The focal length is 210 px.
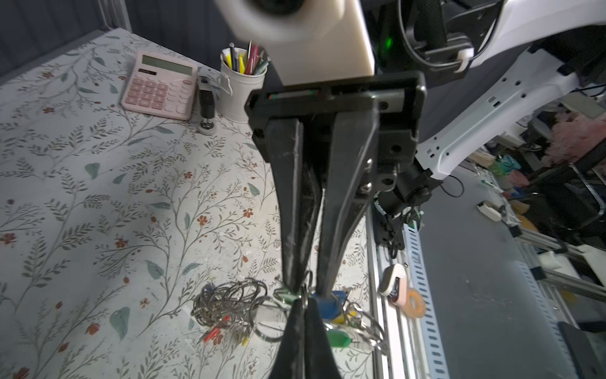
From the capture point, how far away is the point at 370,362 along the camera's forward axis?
1.075ft

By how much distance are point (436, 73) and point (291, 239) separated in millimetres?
170

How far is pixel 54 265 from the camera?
26.3 cm

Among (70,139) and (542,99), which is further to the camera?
(70,139)

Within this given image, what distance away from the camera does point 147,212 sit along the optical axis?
332mm

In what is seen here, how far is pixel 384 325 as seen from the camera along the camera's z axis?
36.6 cm

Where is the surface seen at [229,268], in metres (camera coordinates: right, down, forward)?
(-0.114, 0.114, 0.329)

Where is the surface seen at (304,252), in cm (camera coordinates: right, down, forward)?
(0.0, 3.1, 11.4)

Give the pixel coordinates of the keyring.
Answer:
(229, 302)

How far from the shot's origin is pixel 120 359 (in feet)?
0.79

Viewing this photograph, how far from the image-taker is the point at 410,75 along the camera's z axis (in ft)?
0.35

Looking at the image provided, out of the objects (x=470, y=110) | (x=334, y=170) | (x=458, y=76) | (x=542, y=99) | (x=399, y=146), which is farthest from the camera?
(x=470, y=110)

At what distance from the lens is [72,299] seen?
9.93 inches

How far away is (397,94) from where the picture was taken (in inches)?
4.28

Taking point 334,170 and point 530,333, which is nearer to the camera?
point 334,170

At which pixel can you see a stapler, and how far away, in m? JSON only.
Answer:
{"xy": [207, 108], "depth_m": 0.421}

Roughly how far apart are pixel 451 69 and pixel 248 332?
35.9cm

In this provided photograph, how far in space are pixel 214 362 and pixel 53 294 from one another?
0.662 ft

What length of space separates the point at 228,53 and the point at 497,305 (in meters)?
0.77
